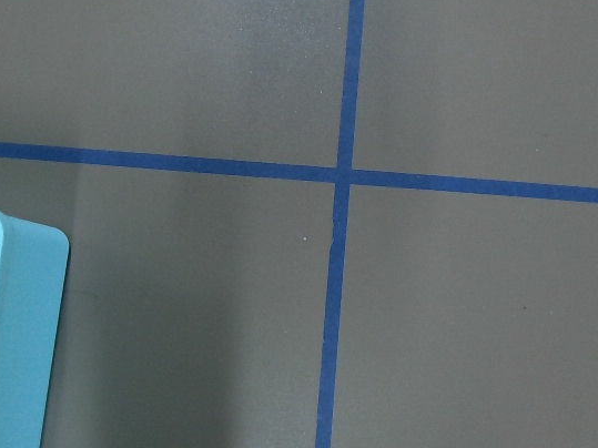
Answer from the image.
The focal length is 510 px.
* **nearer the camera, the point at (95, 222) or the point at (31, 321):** the point at (31, 321)
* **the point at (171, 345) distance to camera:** 34 centimeters
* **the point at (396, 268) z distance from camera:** 34 centimeters
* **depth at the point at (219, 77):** 34 centimeters
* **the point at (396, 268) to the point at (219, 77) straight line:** 18 centimeters
